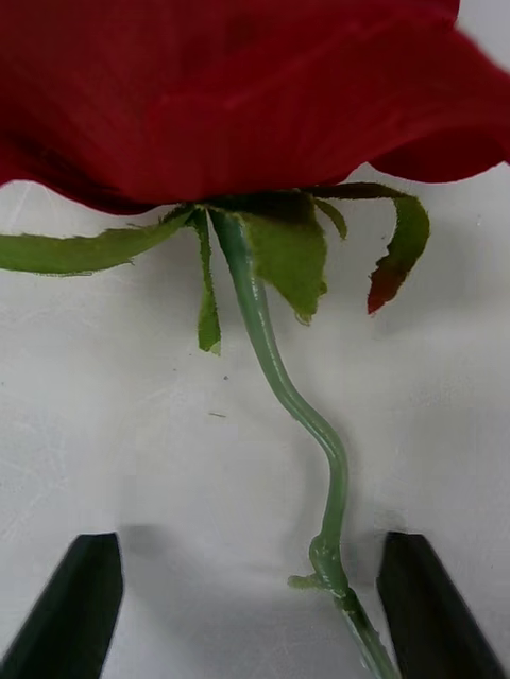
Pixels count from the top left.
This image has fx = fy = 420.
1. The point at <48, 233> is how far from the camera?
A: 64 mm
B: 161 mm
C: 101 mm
C
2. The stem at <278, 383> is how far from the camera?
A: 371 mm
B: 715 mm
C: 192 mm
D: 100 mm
D
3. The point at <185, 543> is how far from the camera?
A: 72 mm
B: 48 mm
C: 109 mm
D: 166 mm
C
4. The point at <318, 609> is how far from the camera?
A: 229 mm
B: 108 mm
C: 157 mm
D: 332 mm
B
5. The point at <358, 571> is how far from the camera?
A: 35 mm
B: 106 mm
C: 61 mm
B
